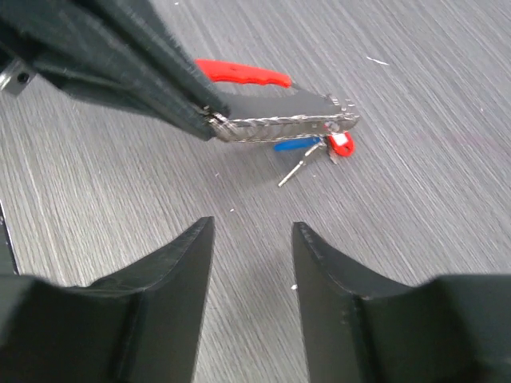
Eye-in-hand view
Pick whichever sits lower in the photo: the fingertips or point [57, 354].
Point [57, 354] is lower in the photo.
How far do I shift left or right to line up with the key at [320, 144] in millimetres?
60 mm to the right or so.
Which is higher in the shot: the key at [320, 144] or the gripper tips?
The key at [320, 144] is higher in the shot.
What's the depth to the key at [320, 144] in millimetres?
I'd estimate 284 mm.
